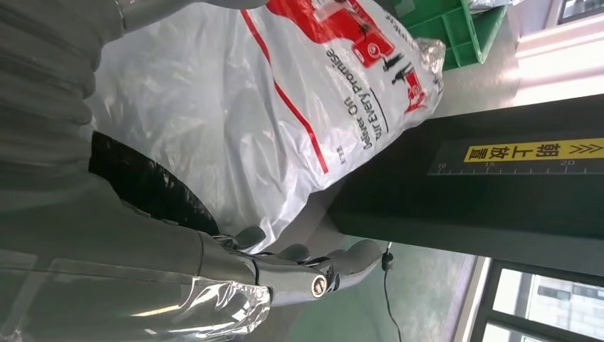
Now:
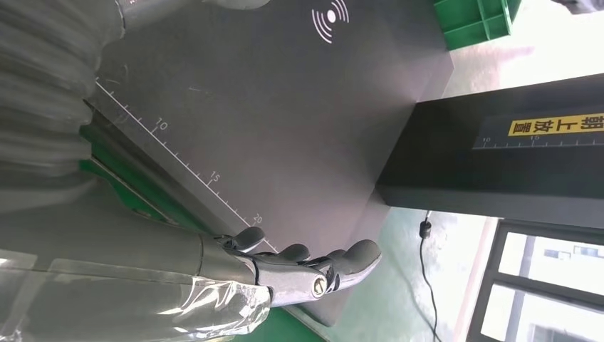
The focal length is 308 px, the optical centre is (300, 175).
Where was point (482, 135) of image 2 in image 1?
[438, 160]
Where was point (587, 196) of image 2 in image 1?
[538, 230]
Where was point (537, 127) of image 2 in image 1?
[493, 154]
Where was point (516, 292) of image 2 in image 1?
[511, 333]
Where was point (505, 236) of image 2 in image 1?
[499, 273]
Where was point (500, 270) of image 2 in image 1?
[494, 308]
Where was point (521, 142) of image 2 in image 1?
[475, 168]
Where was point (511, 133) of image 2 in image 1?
[466, 159]
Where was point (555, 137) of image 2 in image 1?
[509, 164]
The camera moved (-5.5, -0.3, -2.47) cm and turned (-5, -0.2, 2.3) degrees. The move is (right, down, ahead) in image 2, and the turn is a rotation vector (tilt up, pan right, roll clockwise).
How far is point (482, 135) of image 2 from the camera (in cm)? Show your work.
Same point in image 1: (438, 160)
Lens distortion: small
Without the rotation = (438, 160) rotated by (5, 0.2, -2.3) degrees = (439, 127)
Shift in x = 439 − 482 = -43 px
Pixels from centre = 439 − 300 = 139 px
Depth = (focal length × move right − pixels from centre × move ahead) ÷ shift = (308 × (-5.5) − 139 × (-2.47)) ÷ (-43) = (-1694 − (-343.33)) ÷ (-43) = -1350.67 ÷ (-43) = 31.4 cm
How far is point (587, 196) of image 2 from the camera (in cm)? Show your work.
Same point in image 1: (538, 230)
Lens distortion: small
Without the rotation = (538, 230) rotated by (5, 0.2, -2.3) degrees = (539, 193)
Shift in x = 539 − 587 = -48 px
Pixels from centre = 539 − 300 = 239 px
Depth = (focal length × move right − pixels from centre × move ahead) ÷ shift = (308 × (-5.5) − 239 × (-2.47)) ÷ (-48) = (-1694 − (-590.33)) ÷ (-48) = -1103.67 ÷ (-48) = 23.0 cm
